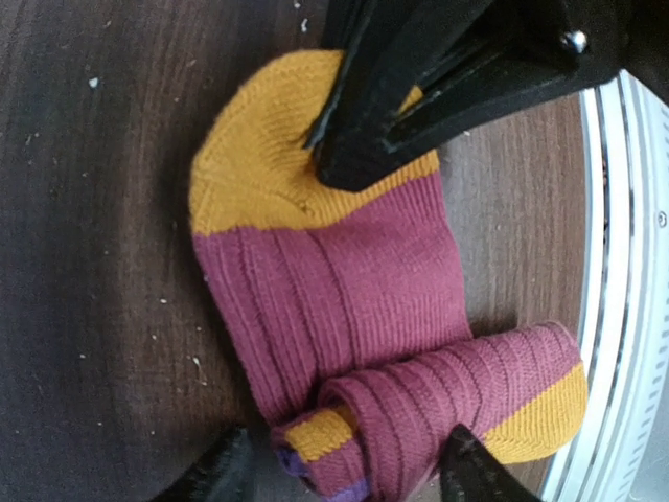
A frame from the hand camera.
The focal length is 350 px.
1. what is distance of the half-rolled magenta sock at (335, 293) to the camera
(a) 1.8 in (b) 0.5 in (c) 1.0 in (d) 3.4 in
d
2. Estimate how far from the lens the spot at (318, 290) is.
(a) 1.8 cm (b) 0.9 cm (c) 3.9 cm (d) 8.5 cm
d
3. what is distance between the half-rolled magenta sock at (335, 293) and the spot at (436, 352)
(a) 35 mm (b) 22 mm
a
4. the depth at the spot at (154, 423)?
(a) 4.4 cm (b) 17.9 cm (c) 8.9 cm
c
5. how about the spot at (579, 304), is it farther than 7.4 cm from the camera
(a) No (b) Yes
b
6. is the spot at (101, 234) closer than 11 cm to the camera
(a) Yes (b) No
a
